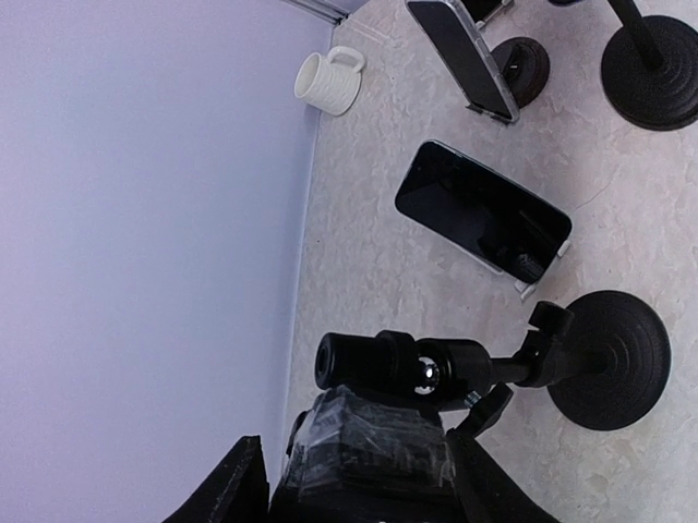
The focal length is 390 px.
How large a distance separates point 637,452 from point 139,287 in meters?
0.691

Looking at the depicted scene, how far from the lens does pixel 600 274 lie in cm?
27.1

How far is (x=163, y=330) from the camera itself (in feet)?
1.973

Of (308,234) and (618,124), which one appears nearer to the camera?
(618,124)

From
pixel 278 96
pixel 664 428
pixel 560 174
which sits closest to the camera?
pixel 664 428

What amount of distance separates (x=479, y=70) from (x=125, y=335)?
24.88 inches

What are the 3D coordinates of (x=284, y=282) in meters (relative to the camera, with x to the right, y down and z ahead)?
(-0.126, 0.039, 0.731)

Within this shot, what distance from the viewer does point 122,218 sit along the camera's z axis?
0.566 meters

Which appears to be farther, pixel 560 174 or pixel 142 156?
pixel 142 156

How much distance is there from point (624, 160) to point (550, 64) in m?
0.136

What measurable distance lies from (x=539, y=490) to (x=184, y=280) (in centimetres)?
60.1

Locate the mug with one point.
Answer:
(329, 78)

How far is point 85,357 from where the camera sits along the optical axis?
0.523 metres

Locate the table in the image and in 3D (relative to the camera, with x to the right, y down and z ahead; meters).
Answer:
(360, 283), at (0.015, 0.031, 0.549)

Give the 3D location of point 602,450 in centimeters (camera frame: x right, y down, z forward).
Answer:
(20.4, 15.3, 23.9)

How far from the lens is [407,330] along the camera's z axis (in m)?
0.457

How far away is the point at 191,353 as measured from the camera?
2.061 feet

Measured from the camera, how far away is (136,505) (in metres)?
0.545

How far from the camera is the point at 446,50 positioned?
325 millimetres
